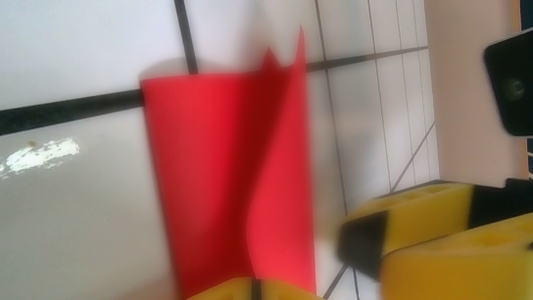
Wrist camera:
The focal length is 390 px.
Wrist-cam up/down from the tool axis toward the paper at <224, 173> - Up.
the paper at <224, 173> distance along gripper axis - 26 mm.
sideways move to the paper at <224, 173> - 9 mm to the left.
